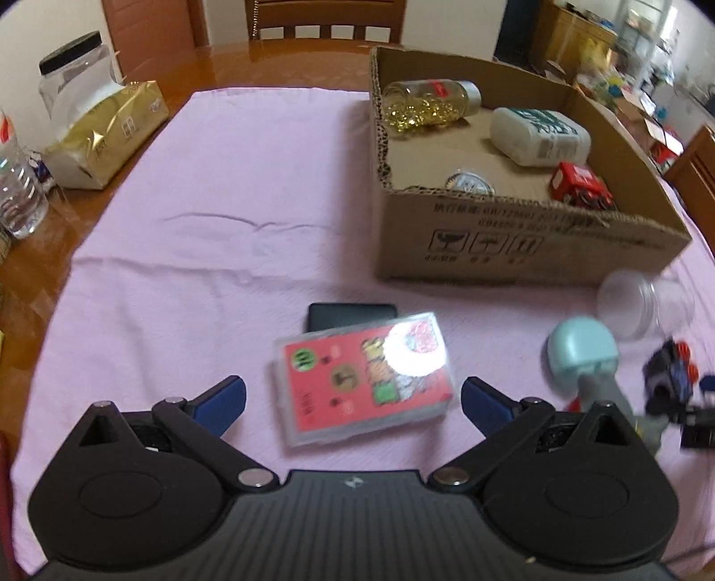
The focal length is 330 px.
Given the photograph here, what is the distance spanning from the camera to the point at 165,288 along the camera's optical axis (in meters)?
0.200

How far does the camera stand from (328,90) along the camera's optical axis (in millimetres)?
337

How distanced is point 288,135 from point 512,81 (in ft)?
0.853

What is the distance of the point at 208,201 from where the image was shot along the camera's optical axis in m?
0.240

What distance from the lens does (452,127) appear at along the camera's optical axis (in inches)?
11.30

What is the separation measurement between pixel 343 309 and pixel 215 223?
12.2 centimetres

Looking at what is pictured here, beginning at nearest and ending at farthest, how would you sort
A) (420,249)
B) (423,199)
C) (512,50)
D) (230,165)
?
(423,199)
(420,249)
(230,165)
(512,50)

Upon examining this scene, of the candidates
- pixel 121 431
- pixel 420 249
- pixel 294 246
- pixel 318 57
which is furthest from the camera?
pixel 318 57

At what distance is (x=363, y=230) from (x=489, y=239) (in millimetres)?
91

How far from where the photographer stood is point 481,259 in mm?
188

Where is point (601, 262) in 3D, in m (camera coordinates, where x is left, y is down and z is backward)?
(-0.173, -0.026, -0.184)

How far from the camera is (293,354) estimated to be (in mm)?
159

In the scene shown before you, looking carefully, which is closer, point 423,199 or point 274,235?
point 423,199

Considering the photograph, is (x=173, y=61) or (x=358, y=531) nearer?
(x=358, y=531)

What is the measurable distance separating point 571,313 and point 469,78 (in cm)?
27.1

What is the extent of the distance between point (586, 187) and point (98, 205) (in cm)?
43.5

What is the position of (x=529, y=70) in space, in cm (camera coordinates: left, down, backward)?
(-184.8, -241.4, -250.5)

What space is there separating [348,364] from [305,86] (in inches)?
13.81

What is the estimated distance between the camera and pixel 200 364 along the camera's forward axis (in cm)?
17.7

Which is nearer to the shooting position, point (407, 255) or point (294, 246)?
point (407, 255)

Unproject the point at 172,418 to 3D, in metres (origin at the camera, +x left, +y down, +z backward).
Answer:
(0.051, 0.034, -0.080)

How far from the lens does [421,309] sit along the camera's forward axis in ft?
0.662

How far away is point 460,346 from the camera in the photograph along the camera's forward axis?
191mm
